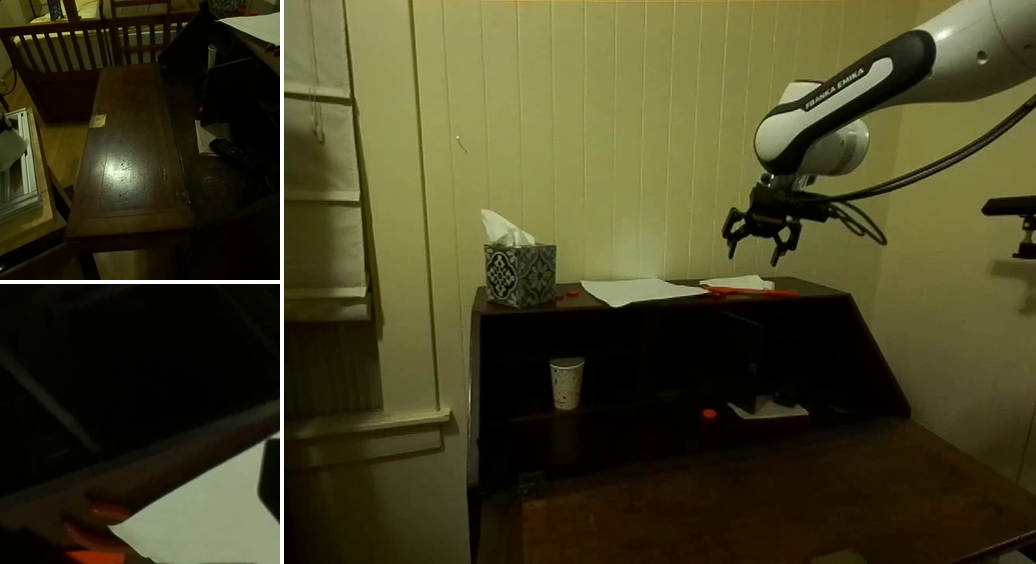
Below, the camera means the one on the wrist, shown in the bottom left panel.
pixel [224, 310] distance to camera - 46 cm
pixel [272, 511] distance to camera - 17 cm
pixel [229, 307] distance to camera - 45 cm
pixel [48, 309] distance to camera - 51 cm
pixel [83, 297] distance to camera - 53 cm
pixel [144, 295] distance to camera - 54 cm
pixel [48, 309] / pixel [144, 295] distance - 11 cm
